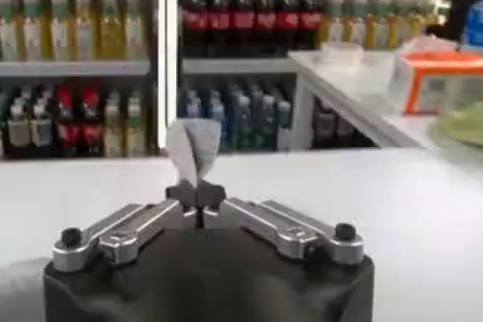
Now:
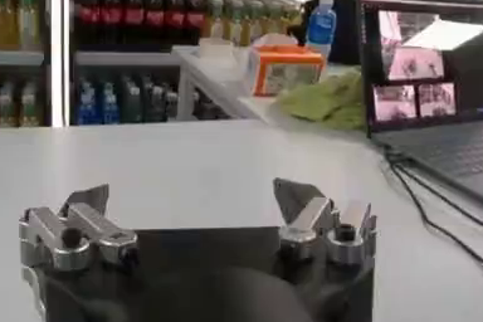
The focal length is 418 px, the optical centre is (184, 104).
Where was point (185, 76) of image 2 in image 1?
[304, 85]
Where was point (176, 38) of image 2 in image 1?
[290, 42]
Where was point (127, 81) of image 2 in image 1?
[235, 89]
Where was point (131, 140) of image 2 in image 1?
[267, 176]
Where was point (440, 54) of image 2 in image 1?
out of view
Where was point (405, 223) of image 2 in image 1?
out of view
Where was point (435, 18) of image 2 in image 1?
out of view
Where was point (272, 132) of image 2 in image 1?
[443, 167]
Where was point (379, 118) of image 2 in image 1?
out of view
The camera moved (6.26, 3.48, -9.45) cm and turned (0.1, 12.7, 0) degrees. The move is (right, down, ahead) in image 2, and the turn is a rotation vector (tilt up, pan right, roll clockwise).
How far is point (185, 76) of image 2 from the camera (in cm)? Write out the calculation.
Match in image 1: (304, 85)
Lens distortion: small
Corrected for the turn = (304, 85) rotated by (-0.1, -12.7, 0) degrees = (208, 86)
Parallax in x = 208 - 185 = 23 px
Pixels from centre = 208 - 184 = 24 px
Depth = (focal length · move right - pixels from centre · move ahead) / parallax = (418 · 6.26 - 24 · (-9.45)) / 23 = (2616.68 - (-226.8)) / 23 = 2843.48 / 23 = 123.6 cm
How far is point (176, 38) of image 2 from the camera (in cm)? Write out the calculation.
Match in image 1: (290, 42)
Lens distortion: small
Corrected for the turn = (290, 42) rotated by (-0.1, -12.7, 0) degrees = (195, 45)
Parallax in x = 195 - 176 = 19 px
Pixels from centre = 195 - 184 = 11 px
Depth = (focal length · move right - pixels from centre · move ahead) / parallax = (418 · 6.26 - 11 · (-9.45)) / 19 = (2616.68 - (-103.95)) / 19 = 2720.63 / 19 = 143.2 cm
